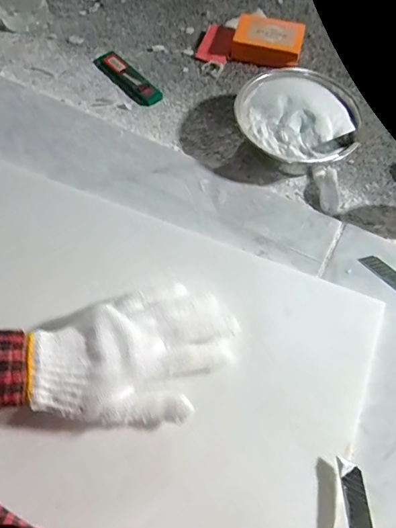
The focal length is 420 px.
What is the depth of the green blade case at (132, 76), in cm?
56.5
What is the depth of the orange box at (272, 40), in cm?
58.3
